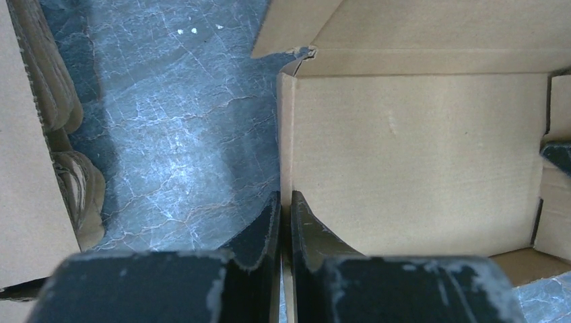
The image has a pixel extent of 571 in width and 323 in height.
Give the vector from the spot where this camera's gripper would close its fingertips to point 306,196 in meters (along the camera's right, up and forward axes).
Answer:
(0.011, -0.001, 0.019)

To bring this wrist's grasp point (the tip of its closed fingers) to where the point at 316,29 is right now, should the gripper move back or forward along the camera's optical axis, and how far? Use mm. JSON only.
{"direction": "back", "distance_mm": 33}

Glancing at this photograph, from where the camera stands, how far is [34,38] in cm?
12.0

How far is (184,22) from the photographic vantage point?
0.505 feet

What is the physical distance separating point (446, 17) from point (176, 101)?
136 millimetres

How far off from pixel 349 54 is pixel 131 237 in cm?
15.6

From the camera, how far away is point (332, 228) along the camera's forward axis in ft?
0.576

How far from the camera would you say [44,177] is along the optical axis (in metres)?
0.119

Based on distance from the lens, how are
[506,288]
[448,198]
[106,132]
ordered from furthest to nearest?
[448,198] → [106,132] → [506,288]

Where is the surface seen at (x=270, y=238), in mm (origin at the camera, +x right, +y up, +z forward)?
(-6, -23, 88)

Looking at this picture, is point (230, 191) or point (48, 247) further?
point (230, 191)

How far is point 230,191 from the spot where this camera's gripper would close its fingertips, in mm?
41

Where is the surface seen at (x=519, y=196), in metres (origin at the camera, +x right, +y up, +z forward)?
(0.161, -0.024, 0.202)

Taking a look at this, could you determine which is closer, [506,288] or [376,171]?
[506,288]

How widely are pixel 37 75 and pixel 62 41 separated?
3.7cm

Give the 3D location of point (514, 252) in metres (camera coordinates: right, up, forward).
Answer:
(0.164, -0.065, 0.210)

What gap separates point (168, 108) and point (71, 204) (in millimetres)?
65

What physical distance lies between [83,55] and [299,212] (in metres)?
0.137

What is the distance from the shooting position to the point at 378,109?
0.551ft

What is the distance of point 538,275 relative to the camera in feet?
0.626

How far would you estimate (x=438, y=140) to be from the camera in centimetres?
18.0

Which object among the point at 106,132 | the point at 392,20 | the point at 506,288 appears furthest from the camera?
the point at 106,132

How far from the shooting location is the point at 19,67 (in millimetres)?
107

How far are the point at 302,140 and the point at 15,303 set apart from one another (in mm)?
161

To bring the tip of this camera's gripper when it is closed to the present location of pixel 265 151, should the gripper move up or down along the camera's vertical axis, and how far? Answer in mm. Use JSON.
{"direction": "up", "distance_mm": 25}

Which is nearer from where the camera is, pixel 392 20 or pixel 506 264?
pixel 392 20

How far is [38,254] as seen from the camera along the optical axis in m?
0.131
